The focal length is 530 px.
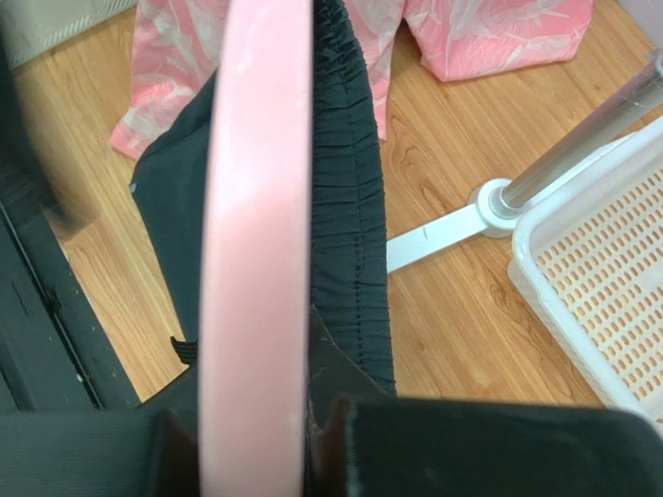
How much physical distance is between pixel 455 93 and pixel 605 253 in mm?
234

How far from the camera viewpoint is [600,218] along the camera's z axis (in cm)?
59.2

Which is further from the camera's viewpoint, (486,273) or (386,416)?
(486,273)

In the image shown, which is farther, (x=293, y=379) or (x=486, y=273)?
(x=486, y=273)

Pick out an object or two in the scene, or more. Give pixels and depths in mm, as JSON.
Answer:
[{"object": "shorts", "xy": [350, 167], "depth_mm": 188}]

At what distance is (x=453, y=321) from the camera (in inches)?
21.39

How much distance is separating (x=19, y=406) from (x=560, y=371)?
524mm

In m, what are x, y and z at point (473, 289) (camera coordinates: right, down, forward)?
(0.143, 0.043, 0.555)

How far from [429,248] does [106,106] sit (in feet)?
1.22

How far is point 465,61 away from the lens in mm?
602

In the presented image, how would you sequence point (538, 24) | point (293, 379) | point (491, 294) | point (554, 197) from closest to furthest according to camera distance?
point (293, 379), point (554, 197), point (491, 294), point (538, 24)

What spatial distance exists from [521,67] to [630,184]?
17.7 cm

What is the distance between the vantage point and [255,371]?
0.195 feet

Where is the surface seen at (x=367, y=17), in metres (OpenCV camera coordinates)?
(0.033, -0.225, 0.518)

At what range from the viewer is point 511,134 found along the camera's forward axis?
23.88 inches

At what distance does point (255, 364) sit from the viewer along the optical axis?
60 millimetres

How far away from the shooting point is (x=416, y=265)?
21.71 inches

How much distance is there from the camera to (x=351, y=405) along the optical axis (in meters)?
0.04
